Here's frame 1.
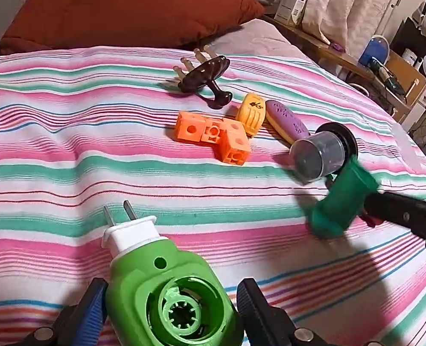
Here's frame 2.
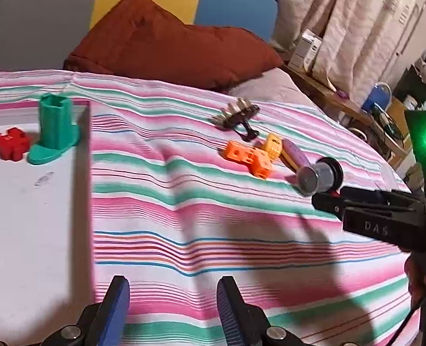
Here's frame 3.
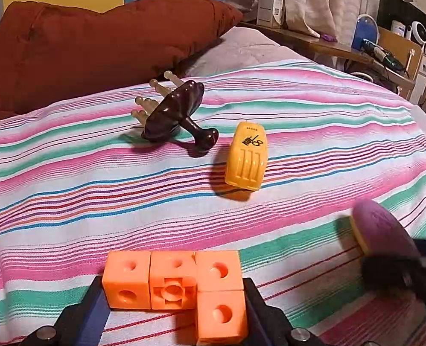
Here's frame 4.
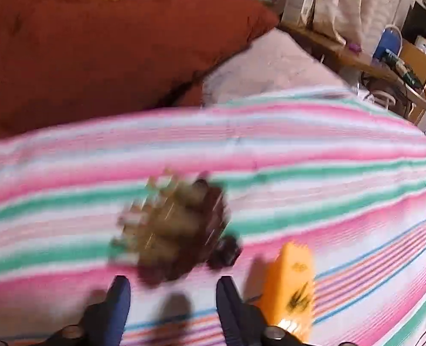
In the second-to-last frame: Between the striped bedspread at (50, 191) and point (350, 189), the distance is 9.4 in.
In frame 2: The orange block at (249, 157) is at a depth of 13.8 in.
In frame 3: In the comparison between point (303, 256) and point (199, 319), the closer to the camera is point (199, 319).
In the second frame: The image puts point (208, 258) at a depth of 8.4 in.
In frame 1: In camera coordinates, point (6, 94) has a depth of 7.6 in.
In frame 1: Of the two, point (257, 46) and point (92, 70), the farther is point (257, 46).
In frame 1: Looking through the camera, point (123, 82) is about 10.6 in away.
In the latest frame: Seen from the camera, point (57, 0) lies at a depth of 10.5 in.
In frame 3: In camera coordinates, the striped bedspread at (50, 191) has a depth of 6.2 in.
